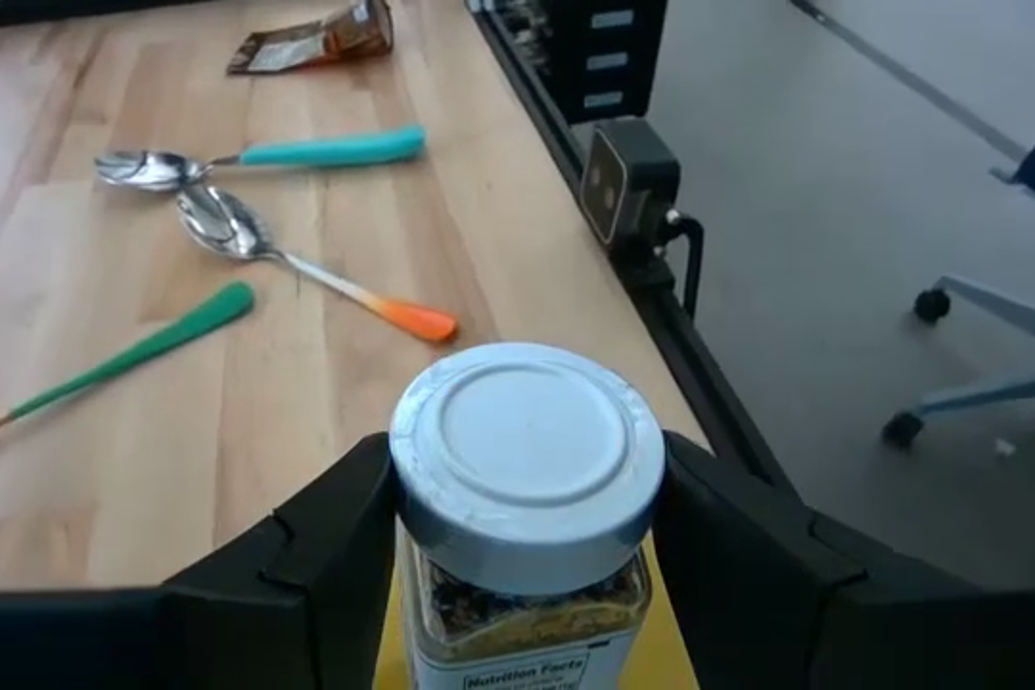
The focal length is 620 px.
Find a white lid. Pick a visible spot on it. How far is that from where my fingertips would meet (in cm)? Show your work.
Where the fingertips would meet: at (526, 459), depth: about 11.0 cm
White lid: at (526, 430), depth: about 9.7 cm
Ahead = object depth - fingertip depth = 9.7 - 11.0 = -1.3 cm
Right of the fingertips: about -0.1 cm
Down from the fingertips: about -0.7 cm
Distance = sqrt(ahead^2 + right^2 + down^2) = sqrt((-1.3)^2 + (-0.1)^2 + (-0.7)^2) = 1.5 cm
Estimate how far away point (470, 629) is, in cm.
9.3
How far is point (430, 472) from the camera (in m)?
0.091
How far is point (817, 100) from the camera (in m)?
2.018
